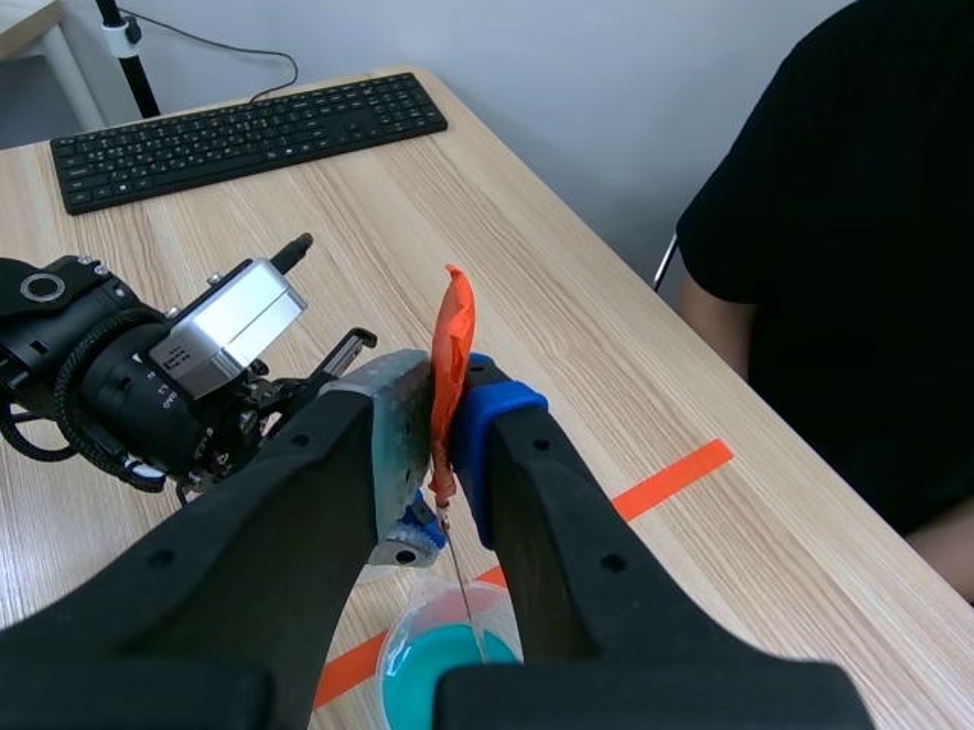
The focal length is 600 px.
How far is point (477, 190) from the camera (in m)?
0.67
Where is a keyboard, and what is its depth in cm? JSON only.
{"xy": [119, 166], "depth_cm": 61.9}
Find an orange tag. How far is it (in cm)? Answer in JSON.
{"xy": [454, 320], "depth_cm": 11.1}
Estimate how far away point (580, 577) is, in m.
0.07
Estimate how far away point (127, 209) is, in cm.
60.4
